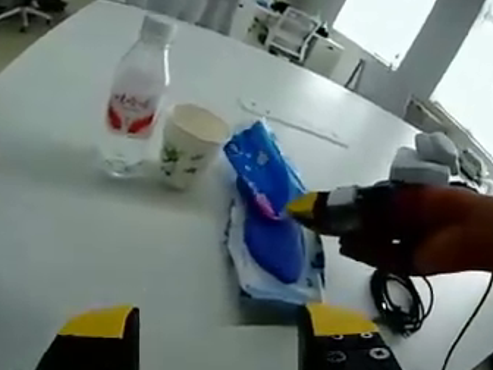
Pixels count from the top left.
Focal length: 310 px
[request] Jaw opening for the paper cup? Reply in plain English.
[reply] 6.0 centimetres, roughly.
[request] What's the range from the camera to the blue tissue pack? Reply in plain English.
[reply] Roughly 38.2 centimetres.
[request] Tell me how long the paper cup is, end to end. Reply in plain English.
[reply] My estimate is 9.3 centimetres.
